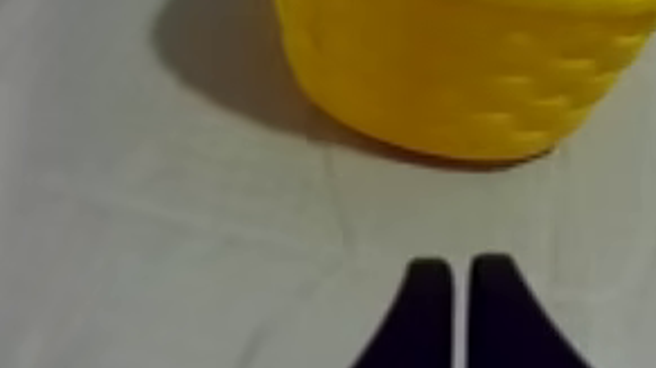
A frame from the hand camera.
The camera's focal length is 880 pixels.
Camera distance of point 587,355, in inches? 13.2 inches
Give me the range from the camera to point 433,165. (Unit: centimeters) 40.5 centimeters
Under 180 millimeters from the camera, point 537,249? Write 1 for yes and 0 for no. 0
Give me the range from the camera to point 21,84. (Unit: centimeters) 40.2 centimeters
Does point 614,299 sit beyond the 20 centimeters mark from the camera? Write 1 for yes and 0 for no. 1
